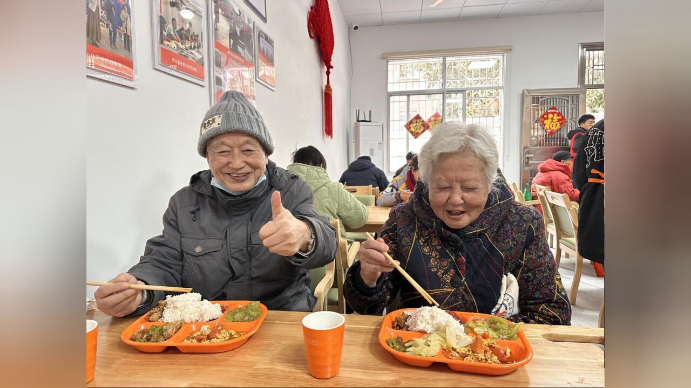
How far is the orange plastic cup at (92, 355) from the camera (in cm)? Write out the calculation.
Edges: (91, 319), (91, 380)
Actual size ≈ 9.9 cm
Size in the image = 380 - 319 = 61 px
Focal length ≈ 370 px
Depth = focal length · actual size / size in the image = 370 · 9.9 / 61 = 60.0 cm
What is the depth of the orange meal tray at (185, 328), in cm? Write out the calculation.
Edges: (121, 340), (267, 314)
Actual size ≈ 33.2 cm
Size in the image = √((267 - 121)² + (340 - 314)²) = 148 px
Depth = focal length · actual size / size in the image = 370 · 33.2 / 148 = 83.0 cm
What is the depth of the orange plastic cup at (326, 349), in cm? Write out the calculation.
Edges: (323, 310), (323, 379)
Actual size ≈ 12.5 cm
Size in the image = 379 - 310 = 69 px
Depth = focal length · actual size / size in the image = 370 · 12.5 / 69 = 67.0 cm
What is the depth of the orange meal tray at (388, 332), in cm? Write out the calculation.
Edges: (378, 333), (533, 351)
Actual size ≈ 30.8 cm
Size in the image = √((533 - 378)² + (351 - 333)²) = 156 px
Depth = focal length · actual size / size in the image = 370 · 30.8 / 156 = 73.1 cm
